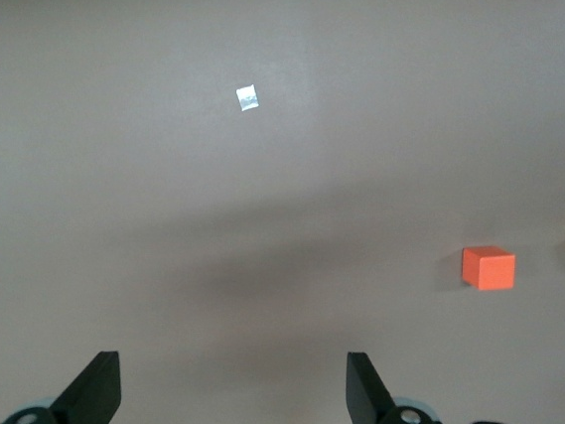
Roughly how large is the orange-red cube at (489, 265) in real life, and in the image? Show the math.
True size: about 6.3 cm
Edges: (489, 246), (489, 289)
Apparent size = 289 - 246 = 43 px
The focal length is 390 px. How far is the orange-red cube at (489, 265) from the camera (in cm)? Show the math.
Depth = focal length * true size / apparent size = 390 * 6.3 / 43 = 57.1 cm
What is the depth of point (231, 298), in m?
0.588
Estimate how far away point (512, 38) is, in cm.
52.4
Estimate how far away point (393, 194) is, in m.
0.562
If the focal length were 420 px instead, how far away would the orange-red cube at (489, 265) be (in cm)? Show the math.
Depth = focal length * true size / apparent size = 420 * 6.3 / 43 = 61.5 cm
